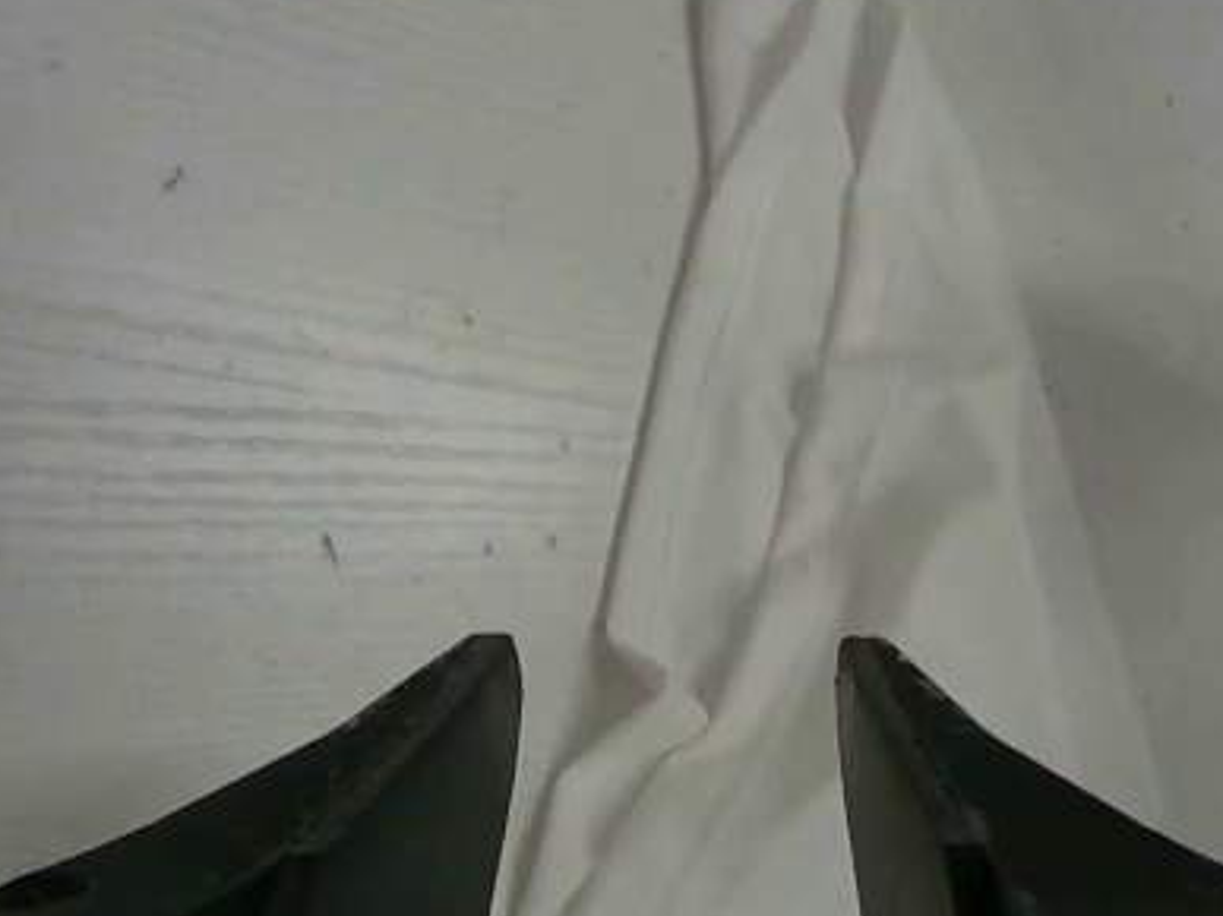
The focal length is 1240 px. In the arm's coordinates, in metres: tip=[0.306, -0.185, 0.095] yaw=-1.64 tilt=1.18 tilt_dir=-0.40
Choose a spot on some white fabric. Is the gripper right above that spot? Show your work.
White fabric: at (848, 472)
Going straight down, the gripper lands at: (387, 693)
Offset right in the picture ≈ 0.109 m
Offset up in the picture ≈ 0.054 m
Picture right, in the arm's axes = (cos(yaw), sin(yaw)) = (cos(-1.64), sin(-1.64)) = (-0.069, -0.998)
Picture up, in the arm's axes = (-sin(yaw), cos(yaw)) = (0.998, -0.069)
Move = offset right × picture right + offset up × picture up = 0.109 × (-0.069, -0.998) + 0.054 × (0.998, -0.069) = (0.046, -0.113) m
Target = tip + move = (0.306, -0.185) + (0.046, -0.113) = (0.352, -0.298) m
Length of the move = √(0.046² + (-0.113)²) = 0.122 m
Lined up (within 0.02 m)? 0.122 ≥ 0.02, so no
